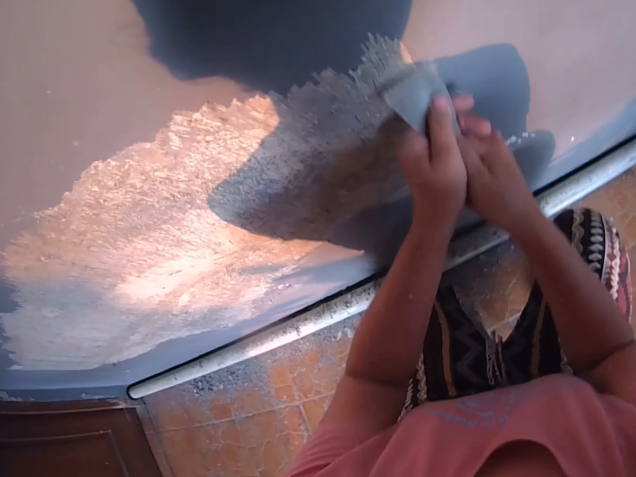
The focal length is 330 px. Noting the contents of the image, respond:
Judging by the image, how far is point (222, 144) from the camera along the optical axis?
273 mm

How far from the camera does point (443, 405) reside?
288 mm

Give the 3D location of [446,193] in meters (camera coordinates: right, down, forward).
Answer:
(0.111, -0.040, 0.267)

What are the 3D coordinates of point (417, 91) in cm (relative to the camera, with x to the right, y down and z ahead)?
(8.7, -13.3, 26.3)

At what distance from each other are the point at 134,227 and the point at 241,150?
15.6cm

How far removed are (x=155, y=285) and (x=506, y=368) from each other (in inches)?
22.48

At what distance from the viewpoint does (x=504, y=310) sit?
699 mm

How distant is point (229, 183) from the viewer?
32.7 centimetres

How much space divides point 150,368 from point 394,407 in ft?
3.151

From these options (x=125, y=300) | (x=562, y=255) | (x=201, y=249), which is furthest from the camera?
(x=125, y=300)

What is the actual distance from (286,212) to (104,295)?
32.7 cm

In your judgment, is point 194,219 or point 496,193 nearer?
point 496,193

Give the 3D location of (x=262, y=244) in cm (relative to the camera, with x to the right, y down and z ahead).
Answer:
(-8.2, 0.9, 47.8)

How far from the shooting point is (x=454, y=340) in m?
0.535

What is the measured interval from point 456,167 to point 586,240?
23.6 centimetres

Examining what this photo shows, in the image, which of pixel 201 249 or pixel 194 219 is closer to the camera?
pixel 194 219

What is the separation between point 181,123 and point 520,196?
298 millimetres

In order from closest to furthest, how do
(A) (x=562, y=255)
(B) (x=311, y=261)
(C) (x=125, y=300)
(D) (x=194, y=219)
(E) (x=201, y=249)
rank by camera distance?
(A) (x=562, y=255)
(D) (x=194, y=219)
(E) (x=201, y=249)
(C) (x=125, y=300)
(B) (x=311, y=261)

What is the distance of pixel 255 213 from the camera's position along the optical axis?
39.3 cm

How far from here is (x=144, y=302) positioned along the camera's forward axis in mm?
505

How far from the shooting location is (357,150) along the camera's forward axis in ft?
1.141

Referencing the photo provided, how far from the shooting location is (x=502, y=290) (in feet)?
2.337
